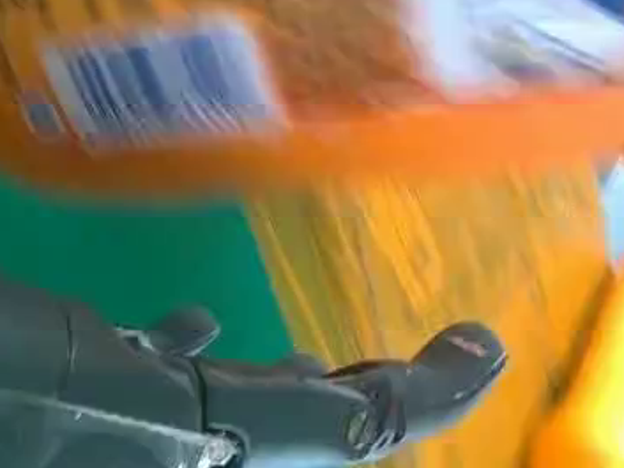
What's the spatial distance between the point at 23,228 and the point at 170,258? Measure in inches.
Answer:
About 2.2in.
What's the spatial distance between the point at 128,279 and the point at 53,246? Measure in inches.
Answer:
About 1.2in.
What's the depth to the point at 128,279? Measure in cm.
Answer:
The camera is 25.4cm from the point at 128,279.
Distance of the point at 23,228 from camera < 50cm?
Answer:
yes
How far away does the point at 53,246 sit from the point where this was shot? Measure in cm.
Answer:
23.3cm, roughly.
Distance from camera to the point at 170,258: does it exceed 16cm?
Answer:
yes
